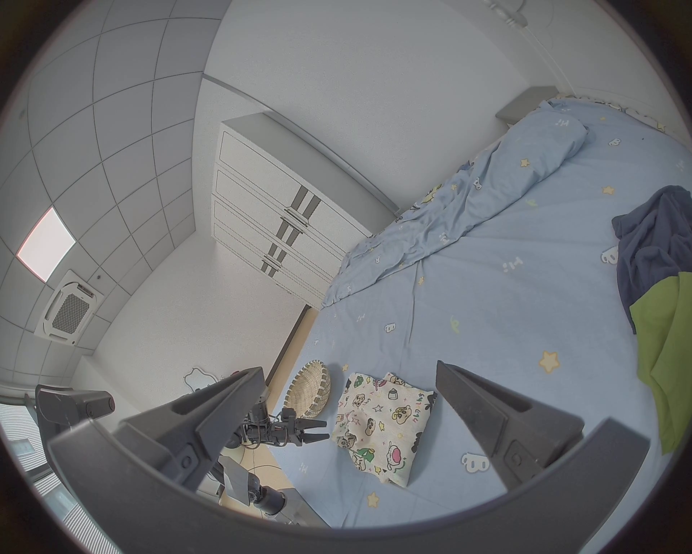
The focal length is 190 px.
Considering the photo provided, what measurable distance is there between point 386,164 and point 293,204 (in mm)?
859

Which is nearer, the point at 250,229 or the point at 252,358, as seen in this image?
the point at 250,229

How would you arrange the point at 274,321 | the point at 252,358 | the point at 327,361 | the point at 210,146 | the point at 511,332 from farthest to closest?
1. the point at 274,321
2. the point at 252,358
3. the point at 210,146
4. the point at 327,361
5. the point at 511,332

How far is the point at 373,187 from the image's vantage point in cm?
160.7

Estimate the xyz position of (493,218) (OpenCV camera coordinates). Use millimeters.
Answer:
(462, -185, 472)

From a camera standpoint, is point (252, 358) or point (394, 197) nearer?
point (394, 197)

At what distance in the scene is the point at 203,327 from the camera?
2809mm

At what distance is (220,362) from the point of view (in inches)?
108.50

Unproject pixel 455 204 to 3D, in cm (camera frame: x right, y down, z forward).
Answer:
(41.1, -27.5, 60.6)

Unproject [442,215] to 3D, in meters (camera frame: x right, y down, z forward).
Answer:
(0.373, -0.238, 0.644)

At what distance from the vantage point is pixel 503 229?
418mm

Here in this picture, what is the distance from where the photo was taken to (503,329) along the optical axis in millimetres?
294

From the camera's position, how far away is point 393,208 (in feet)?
5.565

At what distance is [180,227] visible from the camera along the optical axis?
2667mm

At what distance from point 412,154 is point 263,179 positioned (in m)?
1.227

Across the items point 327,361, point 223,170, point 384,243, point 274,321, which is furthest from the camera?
point 274,321

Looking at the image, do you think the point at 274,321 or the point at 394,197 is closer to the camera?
the point at 394,197

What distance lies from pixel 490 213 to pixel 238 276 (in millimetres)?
3984

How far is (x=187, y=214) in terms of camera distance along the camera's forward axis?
8.762ft

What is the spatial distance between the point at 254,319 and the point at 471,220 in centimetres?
372.3

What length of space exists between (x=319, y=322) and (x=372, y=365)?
75.7 cm

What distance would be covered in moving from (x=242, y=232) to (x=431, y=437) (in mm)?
2268

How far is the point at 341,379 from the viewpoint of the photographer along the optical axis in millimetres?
644
